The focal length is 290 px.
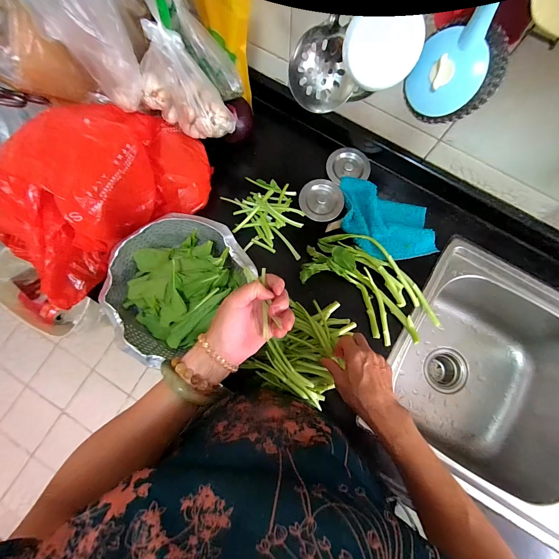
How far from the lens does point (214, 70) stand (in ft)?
1.54

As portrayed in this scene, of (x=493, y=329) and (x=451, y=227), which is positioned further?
(x=493, y=329)

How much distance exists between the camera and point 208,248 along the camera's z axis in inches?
18.92

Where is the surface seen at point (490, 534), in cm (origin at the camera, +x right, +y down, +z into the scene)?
(22.0, 26.7, 30.6)

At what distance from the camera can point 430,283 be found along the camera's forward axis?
57.7cm

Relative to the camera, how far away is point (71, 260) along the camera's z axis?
18.41 inches

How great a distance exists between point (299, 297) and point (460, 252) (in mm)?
342

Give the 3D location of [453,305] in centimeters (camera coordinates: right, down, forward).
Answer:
(47.4, 7.1, 79.7)

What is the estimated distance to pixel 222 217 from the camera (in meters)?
0.75

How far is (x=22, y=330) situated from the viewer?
1340 mm

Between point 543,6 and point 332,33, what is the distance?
159 mm

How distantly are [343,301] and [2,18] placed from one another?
642 millimetres

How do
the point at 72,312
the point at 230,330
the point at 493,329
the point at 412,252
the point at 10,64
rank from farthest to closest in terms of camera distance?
the point at 493,329, the point at 72,312, the point at 412,252, the point at 10,64, the point at 230,330

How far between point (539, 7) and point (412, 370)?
2.357 ft

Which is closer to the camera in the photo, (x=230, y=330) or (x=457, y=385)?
(x=230, y=330)

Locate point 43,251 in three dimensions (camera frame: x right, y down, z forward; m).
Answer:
(-0.341, -0.041, 0.422)

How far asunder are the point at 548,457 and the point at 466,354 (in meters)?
0.25

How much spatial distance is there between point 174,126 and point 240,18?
0.19 meters

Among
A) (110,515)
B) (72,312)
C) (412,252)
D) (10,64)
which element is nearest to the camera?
(110,515)

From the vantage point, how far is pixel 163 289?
0.44 metres

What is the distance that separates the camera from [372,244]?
1.858 ft

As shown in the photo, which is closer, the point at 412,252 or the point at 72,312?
the point at 412,252

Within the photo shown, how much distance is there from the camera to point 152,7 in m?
0.36
